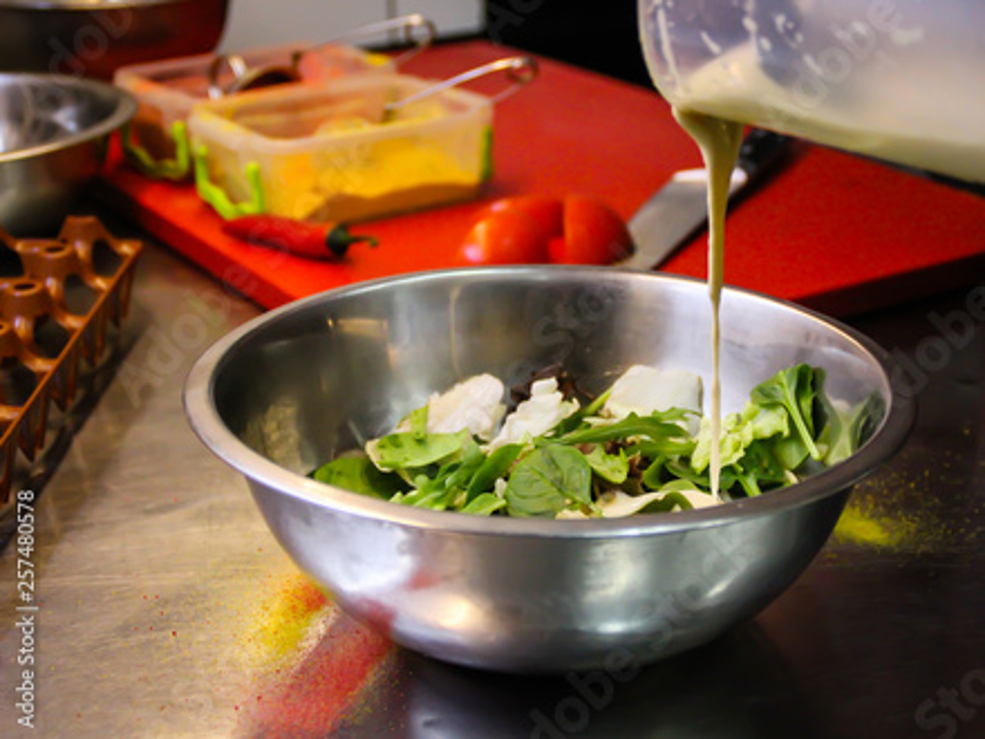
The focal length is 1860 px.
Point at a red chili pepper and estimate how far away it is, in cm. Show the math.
Location: (294, 236)
Endpoints: (222, 225), (374, 245)
Size in the image = √((374 - 222)² + (245 - 225)²) = 153 px
True size ≈ 7.6 cm
Distance = focal length · true size / size in the image = 1860 · 7.6 / 153 = 92.4 cm
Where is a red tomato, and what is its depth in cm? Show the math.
Location: (549, 231)
Endpoints: (468, 234), (627, 231)
Size in the image = √((627 - 468)² + (234 - 231)²) = 159 px
True size ≈ 7.7 cm
Distance = focal length · true size / size in the image = 1860 · 7.7 / 159 = 90.1 cm
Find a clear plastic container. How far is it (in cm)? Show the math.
Location: (341, 148)
Endpoints: (195, 155), (489, 142)
Size in the image = √((489 - 195)² + (155 - 142)²) = 294 px
True size ≈ 15.8 cm
Distance = focal length · true size / size in the image = 1860 · 15.8 / 294 = 100.0 cm
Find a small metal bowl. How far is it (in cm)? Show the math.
Location: (527, 563)
Endpoints: (191, 422), (889, 455)
Size in the image = √((889 - 191)² + (455 - 422)²) = 699 px
True size ≈ 23.4 cm
Distance = focal length · true size / size in the image = 1860 · 23.4 / 699 = 62.3 cm
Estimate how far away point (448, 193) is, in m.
1.021
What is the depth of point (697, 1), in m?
0.596
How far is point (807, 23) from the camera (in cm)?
57.6
